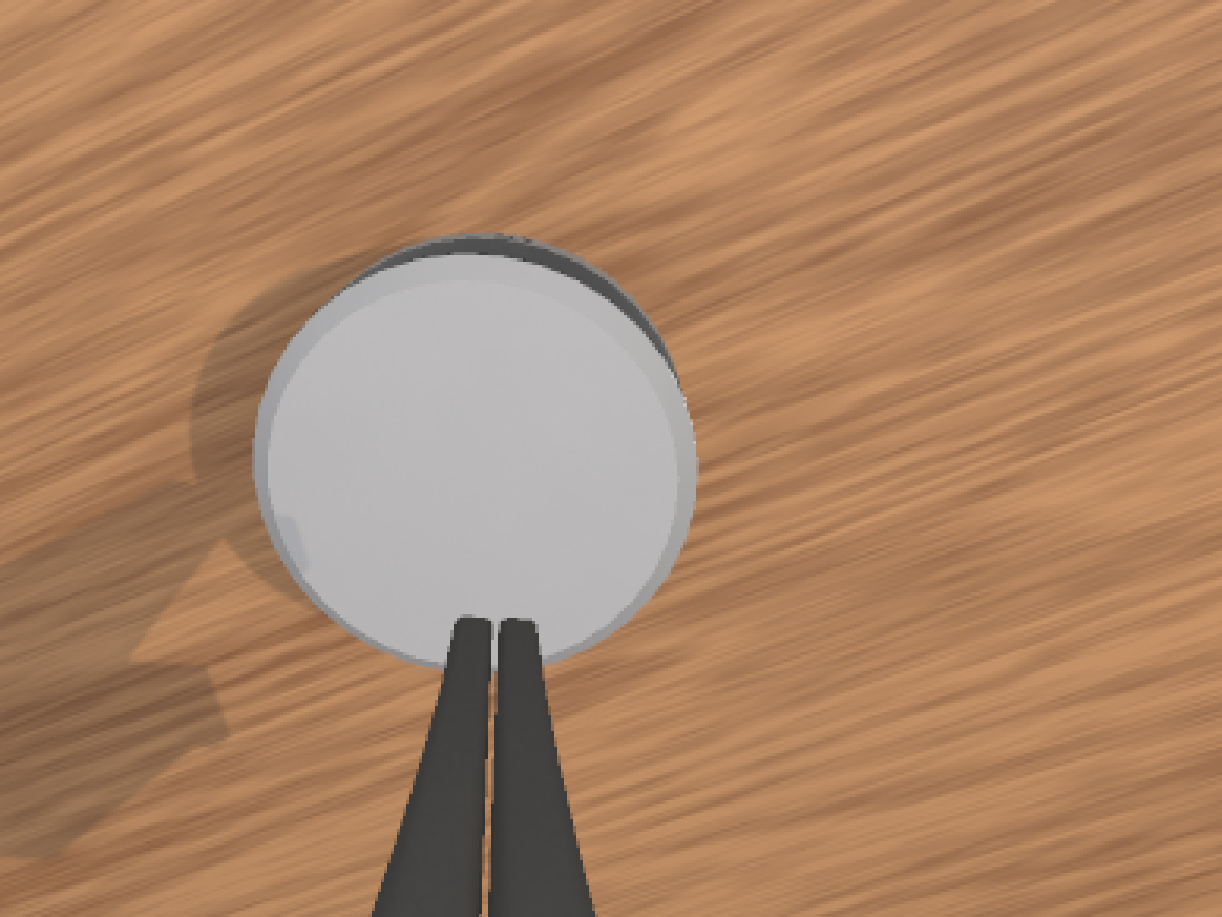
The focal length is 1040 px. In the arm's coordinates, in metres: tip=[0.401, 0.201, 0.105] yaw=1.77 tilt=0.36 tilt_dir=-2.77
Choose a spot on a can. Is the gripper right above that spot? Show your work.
Can: pixel (477, 449)
Where the gripper would land: (522, 475)
Gap right in the picture ≈ -0.008 m
Gap up in the picture ≈ 0.005 m
Picture right, in the arm's axes = (cos(yaw), sin(yaw)) = (cos(1.77), sin(1.77)) = (-0.198, 0.980)
Picture up, in the arm's axes = (-sin(yaw), cos(yaw)) = (-0.980, -0.198)
Move = gap right × picture right + gap up × picture up = -0.008 × (-0.198, 0.980) + 0.005 × (-0.980, -0.198) = (-0.003, -0.009) m
New position = tip + move = (0.401, 0.201) + (-0.003, -0.009) = (0.398, 0.192) m
Distance to move = √((-0.003)² + (-0.009)²) = 0.009 m
Lined up (within 0.02 m)? 0.009 < 0.02, so yes
